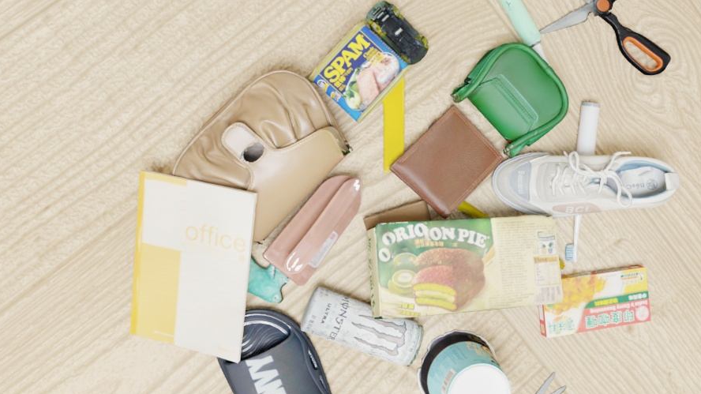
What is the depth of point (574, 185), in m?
0.893
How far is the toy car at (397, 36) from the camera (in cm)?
93.7
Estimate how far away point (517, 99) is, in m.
0.920
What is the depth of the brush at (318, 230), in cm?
88.6
